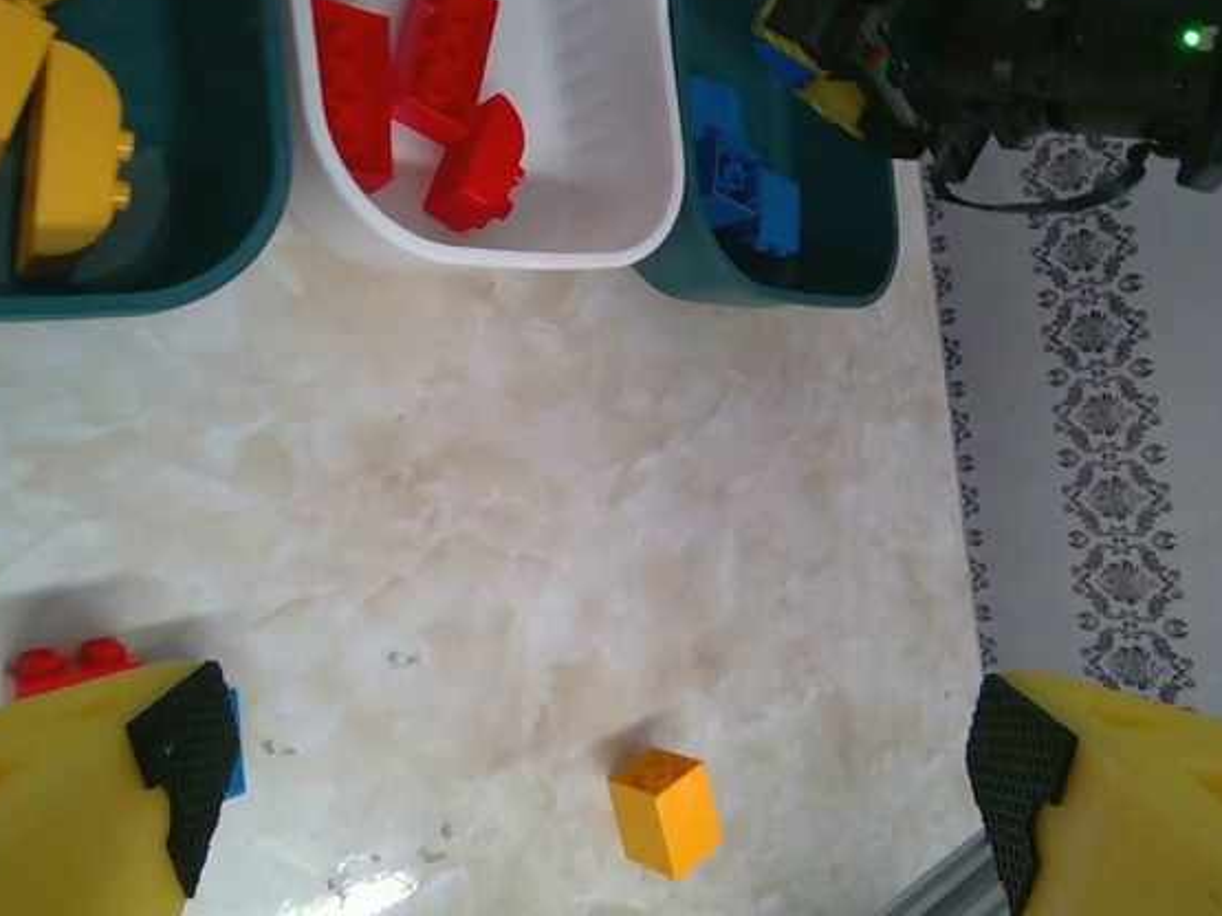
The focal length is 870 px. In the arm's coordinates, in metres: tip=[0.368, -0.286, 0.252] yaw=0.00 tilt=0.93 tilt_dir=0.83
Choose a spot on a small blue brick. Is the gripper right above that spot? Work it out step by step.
Small blue brick: at (714, 102)
Going straight down, the gripper lands at: (93, 605)
Offset right in the picture: about 0.240 m
Offset up in the picture: about 0.236 m
Picture right, in the arm's axes = (cos(yaw), sin(yaw)) = (cos(0.00), sin(0.00)) = (1.000, 0.000)
Picture up, in the arm's axes = (-sin(yaw), cos(yaw)) = (0.000, 1.000)
Move = offset right * picture right + offset up * picture up = 0.240 * (1.000, 0.000) + 0.236 * (0.000, 1.000) = (0.240, 0.236) m
Target = tip + move = (0.368, -0.286) + (0.240, 0.236) = (0.608, -0.050) m
Distance to move = sqrt(0.240^2 + 0.236^2) = 0.337 m
Lined up (within 0.02 m)? 0.337 >= 0.02, so no
